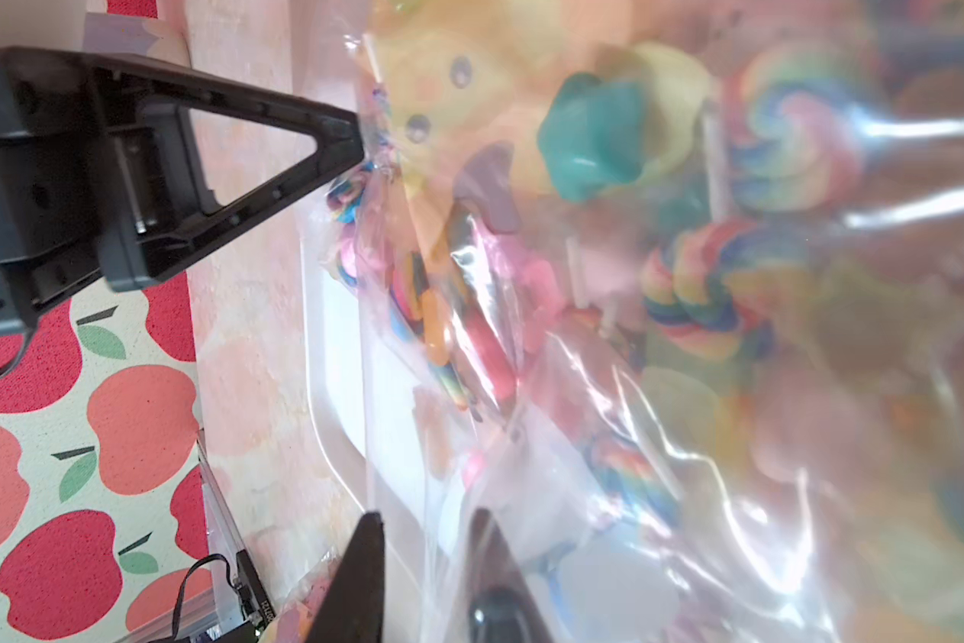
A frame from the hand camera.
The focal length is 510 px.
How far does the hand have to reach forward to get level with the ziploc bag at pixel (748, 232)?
around 0.018 m
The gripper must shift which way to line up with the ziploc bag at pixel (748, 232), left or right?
right
